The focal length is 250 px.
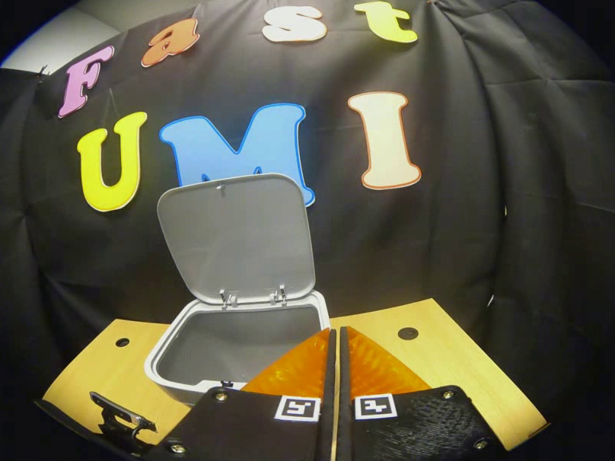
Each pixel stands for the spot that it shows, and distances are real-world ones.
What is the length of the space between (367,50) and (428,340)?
34.35 inches

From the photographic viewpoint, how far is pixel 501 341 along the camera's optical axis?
542 millimetres

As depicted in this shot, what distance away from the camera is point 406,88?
20.33 inches

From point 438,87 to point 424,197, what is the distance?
38.3 centimetres

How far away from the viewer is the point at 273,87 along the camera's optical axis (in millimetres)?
492

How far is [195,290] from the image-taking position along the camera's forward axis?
0.312 metres

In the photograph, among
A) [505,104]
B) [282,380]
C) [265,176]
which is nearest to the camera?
[282,380]

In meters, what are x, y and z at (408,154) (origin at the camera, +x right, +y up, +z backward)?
(0.253, 0.224, -0.560)

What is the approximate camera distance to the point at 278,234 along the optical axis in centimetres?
30.0

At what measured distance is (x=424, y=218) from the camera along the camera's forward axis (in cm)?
60.0

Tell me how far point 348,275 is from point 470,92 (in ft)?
2.394

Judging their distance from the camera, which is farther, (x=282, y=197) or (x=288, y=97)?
(x=288, y=97)

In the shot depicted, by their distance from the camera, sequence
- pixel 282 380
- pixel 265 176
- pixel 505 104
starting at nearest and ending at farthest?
1. pixel 282 380
2. pixel 265 176
3. pixel 505 104

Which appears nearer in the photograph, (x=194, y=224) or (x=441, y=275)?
(x=194, y=224)

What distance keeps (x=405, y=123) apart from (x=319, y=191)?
30.6 centimetres

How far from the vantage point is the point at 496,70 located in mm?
426

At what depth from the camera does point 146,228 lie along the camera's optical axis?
0.538 metres

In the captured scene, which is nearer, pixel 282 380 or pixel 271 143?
pixel 282 380

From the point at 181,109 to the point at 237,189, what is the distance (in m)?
0.418

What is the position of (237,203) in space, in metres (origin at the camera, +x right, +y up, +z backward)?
(-0.083, 0.036, -0.281)

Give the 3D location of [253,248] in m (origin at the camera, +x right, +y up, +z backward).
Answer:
(-0.069, -0.025, -0.303)

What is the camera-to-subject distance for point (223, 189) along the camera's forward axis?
272mm

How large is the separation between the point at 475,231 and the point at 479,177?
0.602ft
